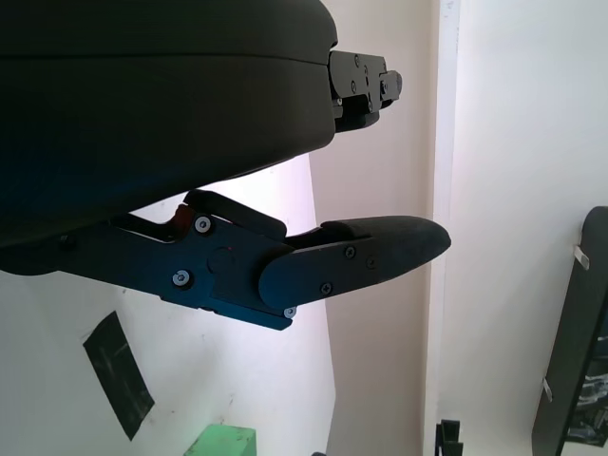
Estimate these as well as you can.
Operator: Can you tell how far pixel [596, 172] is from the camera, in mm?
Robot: 503mm
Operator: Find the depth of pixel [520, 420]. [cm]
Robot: 71.1cm
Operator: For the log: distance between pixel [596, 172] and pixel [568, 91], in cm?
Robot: 12.0cm
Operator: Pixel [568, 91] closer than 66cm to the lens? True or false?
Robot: true
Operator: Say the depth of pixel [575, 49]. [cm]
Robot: 45.3cm
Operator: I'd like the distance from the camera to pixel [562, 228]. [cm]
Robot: 54.2cm
